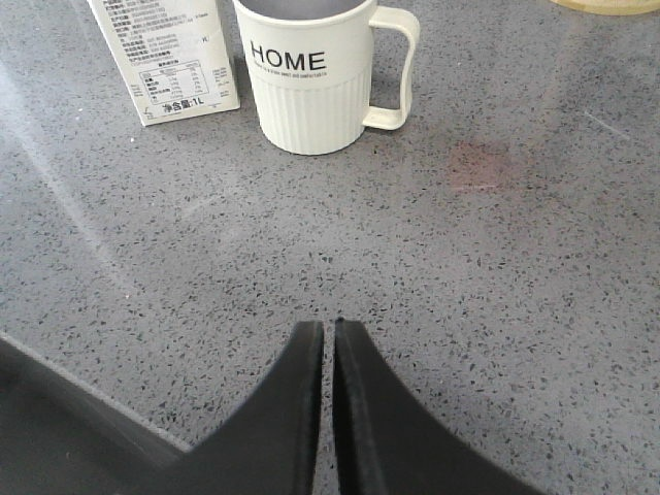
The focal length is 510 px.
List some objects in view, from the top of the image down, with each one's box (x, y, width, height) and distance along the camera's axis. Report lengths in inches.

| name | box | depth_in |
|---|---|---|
| white mug | [234, 0, 186, 155] | 11.4 |
| white milk carton | [88, 0, 151, 126] | 12.8 |

